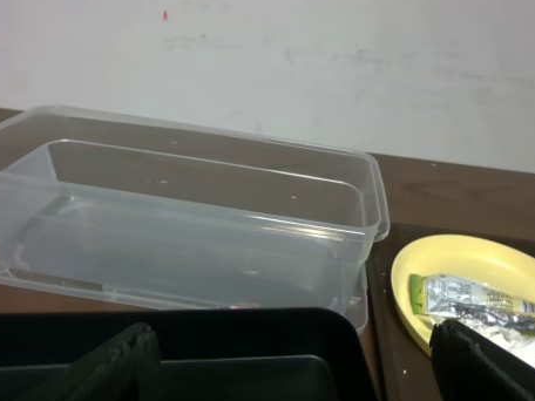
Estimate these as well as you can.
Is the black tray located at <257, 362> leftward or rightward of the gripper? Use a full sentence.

For alignment with the black tray located at <257, 362>, the direction of travel is left.

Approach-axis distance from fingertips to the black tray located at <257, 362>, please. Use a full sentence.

In the gripper's forward direction, the gap from the tips to the black tray located at <257, 362> measures 12.3cm.

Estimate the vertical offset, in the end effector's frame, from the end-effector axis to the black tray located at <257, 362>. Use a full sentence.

The TCP, moving up or down in the tool frame to center on the black tray located at <257, 362>, needs to go 14.6cm down.

